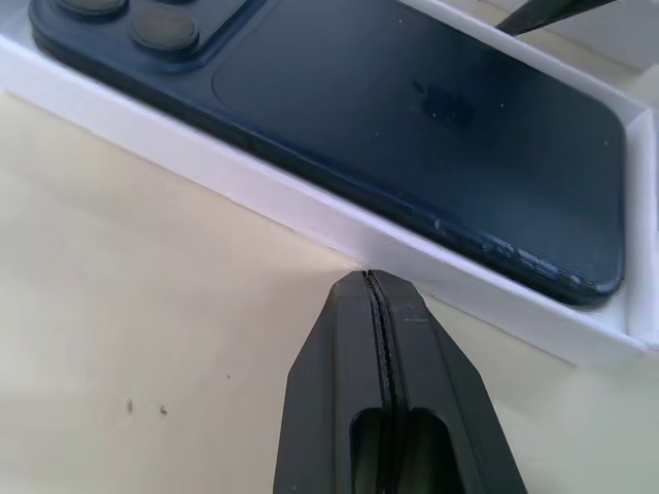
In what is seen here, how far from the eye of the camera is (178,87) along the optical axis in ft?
0.290

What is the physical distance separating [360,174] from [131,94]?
0.054 meters

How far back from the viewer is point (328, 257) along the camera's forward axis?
10.1 centimetres

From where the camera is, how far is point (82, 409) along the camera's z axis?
0.269 ft

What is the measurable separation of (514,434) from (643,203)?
7.3cm

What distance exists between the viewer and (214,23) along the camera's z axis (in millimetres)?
100

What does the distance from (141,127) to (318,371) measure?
6.9 centimetres

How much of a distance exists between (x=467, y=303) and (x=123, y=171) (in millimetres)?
92

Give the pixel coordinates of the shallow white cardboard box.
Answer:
(308, 211)

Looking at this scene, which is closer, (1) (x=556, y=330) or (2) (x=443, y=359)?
(2) (x=443, y=359)

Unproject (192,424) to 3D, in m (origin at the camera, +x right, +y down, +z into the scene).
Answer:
(-0.029, 0.037, 0.084)

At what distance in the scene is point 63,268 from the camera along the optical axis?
0.305ft

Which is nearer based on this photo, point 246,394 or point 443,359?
point 443,359

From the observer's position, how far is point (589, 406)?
100 millimetres

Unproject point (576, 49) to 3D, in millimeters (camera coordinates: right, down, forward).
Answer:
(108, -87, 175)

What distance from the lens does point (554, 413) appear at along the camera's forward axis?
9.8cm

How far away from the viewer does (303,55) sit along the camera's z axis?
0.333ft
